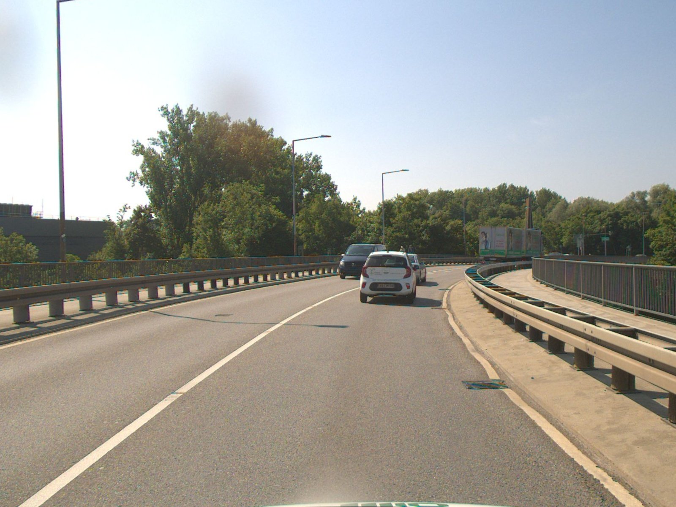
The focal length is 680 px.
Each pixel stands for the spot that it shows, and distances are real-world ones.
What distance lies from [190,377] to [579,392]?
172 inches

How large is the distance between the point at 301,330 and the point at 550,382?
6.44 meters

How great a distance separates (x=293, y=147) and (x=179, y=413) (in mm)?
40515

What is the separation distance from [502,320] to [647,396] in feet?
23.9

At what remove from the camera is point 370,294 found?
1968cm

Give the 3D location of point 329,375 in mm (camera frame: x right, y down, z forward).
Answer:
(-105, 1400, 8207)

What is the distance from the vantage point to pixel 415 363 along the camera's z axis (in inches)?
361

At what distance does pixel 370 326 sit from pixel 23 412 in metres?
8.06

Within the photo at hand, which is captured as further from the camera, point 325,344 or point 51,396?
point 325,344

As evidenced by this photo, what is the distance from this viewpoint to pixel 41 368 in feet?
28.6

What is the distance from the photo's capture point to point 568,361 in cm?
855

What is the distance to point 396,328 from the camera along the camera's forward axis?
43.7 ft

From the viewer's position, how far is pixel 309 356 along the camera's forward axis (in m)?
9.75

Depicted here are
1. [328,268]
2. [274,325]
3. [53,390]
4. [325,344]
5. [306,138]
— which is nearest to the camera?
[53,390]

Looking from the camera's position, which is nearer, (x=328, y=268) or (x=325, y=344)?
(x=325, y=344)

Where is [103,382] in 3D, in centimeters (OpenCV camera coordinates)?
(-266, 140, 785)

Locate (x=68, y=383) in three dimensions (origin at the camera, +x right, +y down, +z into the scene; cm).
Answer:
(-299, 138, 767)

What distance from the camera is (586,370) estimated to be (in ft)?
25.8

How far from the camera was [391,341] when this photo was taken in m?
11.5

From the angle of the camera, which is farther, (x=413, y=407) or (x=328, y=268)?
(x=328, y=268)

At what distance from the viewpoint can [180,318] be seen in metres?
14.8

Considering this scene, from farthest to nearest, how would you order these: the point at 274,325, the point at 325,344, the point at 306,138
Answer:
the point at 306,138
the point at 274,325
the point at 325,344

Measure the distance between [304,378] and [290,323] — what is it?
5859 millimetres
